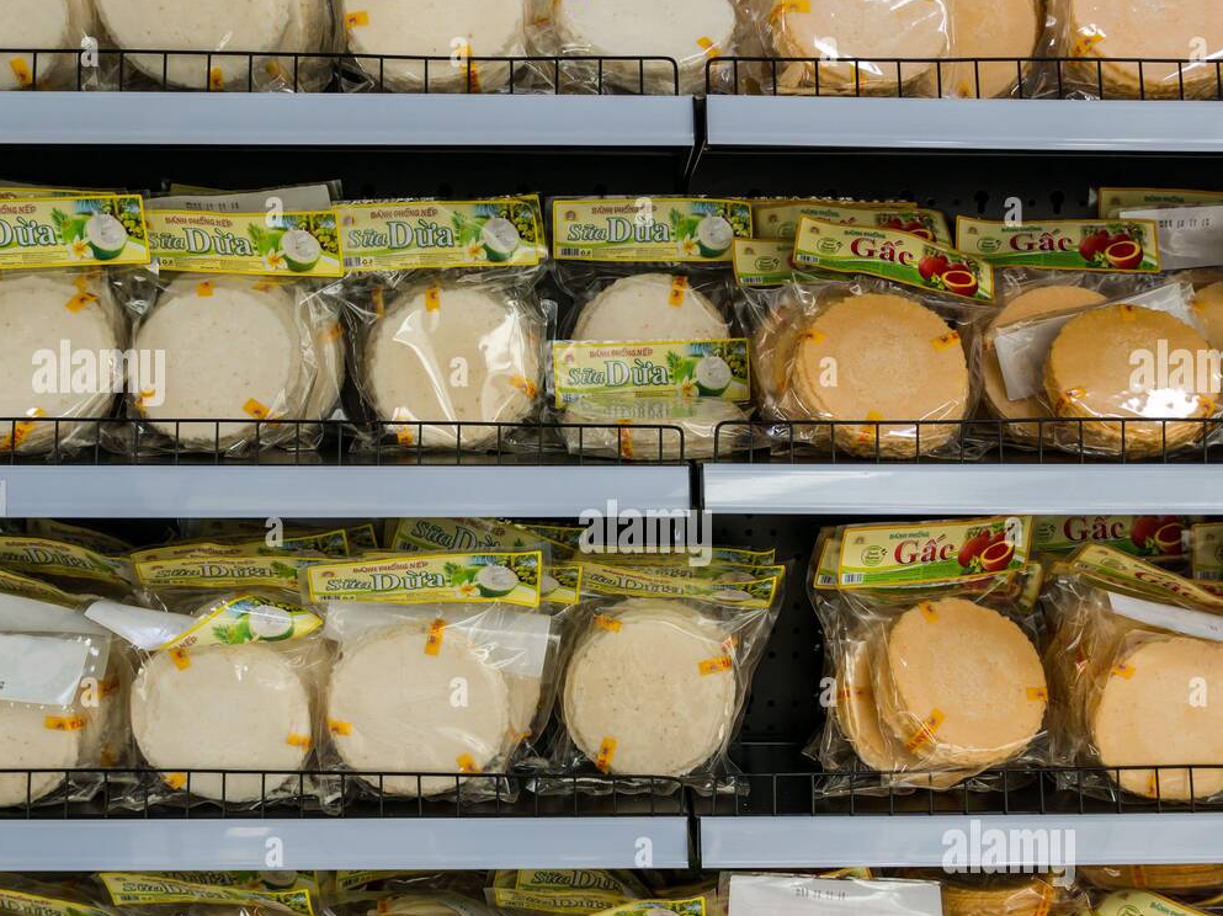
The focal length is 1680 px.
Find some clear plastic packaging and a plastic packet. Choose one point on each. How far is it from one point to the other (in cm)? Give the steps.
Clear plastic packaging: at (447, 318), depth ≈ 141.7 cm
Plastic packet: at (929, 653), depth ≈ 141.5 cm
Difference in the image plane ≈ 49.6 cm
Depth difference = 141.7 - 141.5 = 0.2 cm
Distance = √(difference in the image plane² + depth difference²) = √(49.6² + 0.2²) = 49.6 cm
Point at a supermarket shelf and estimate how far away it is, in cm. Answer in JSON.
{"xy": [294, 116], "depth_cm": 127.0}
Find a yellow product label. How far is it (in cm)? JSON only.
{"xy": [432, 579], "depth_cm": 140.2}
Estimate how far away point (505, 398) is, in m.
1.411
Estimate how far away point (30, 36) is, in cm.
133.7
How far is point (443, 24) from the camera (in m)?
1.357
